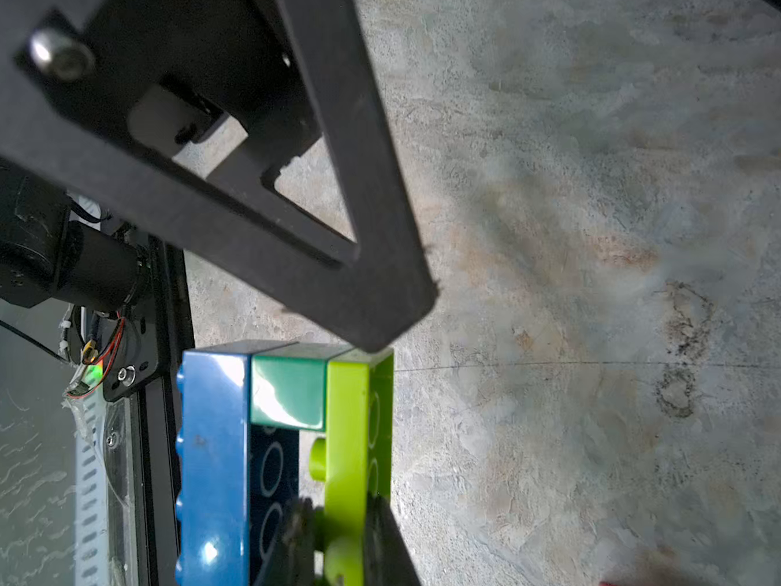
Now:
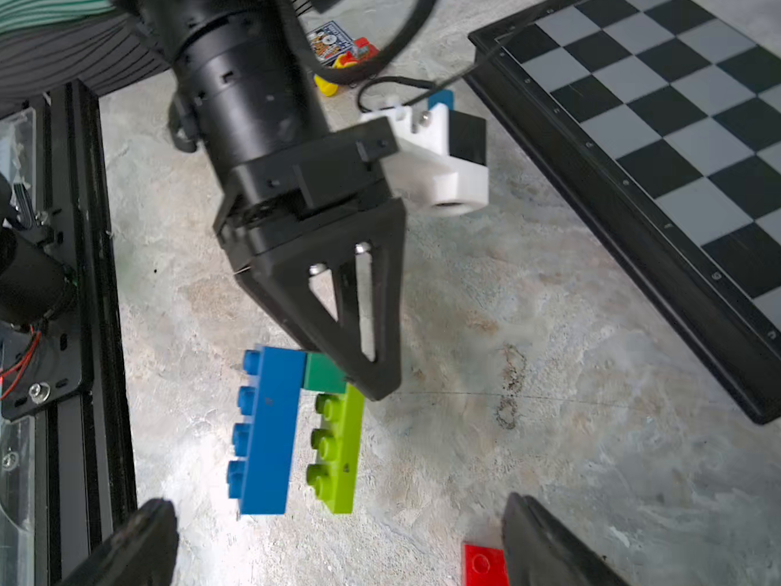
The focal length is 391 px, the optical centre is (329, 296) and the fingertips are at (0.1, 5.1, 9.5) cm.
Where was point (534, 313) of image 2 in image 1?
[727, 225]
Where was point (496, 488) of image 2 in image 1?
[659, 509]
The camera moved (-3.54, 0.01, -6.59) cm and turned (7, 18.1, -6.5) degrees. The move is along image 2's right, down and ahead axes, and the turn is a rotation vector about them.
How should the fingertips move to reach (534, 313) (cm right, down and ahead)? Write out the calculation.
Same point in image 1: (727, 225)
Lens distortion: small
Without the rotation = (727, 225) rotated by (-7, -18.1, 6.5) degrees = (532, 313)
Disparity in x = 532 - 534 = -2 px, too small to triangulate
Depth ≈ 28.0 cm
Right of the camera = (x - centre x) × depth / focal length = (534 - 329) × 28.0 / 391 = 14.7 cm
Down from the camera = (y - centre y) × depth / focal length = (313 - 296) × 28.0 / 391 = 1.2 cm
Offset = (right, down, depth) - fingertips = (14.7, 1.2, 28.0) - (0.1, 5.1, 9.5) = (14.6, -3.9, 18.5) cm
If I closed now, would that point be between the fingertips? no
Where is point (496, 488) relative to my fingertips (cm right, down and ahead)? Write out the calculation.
Same point in image 1: (659, 509)
Lens distortion: small
Without the rotation = (659, 509) rotated by (-7, -18.1, 6.5) degrees = (479, 557)
Disparity in y = 557 - 488 = 69 px
Pixels from centre = 557 - 296 = 261 px
Depth = (focal length × move down - pixels from centre × move ahead) / disparity = (391 × 0.01 - 261 × (-6.59)) / 69 = (3.91 - (-1719.99)) / 69 = 1723.9 / 69 = 25.0 cm
Right of the camera ≈ 10.6 cm
Down from the camera ≈ 11.4 cm
Offset = (right, down, depth) - fingertips = (10.6, 11.4, 25.0) - (0.1, 5.1, 9.5) = (10.5, 6.3, 15.5) cm
If I closed now, would that point be between the fingertips? no
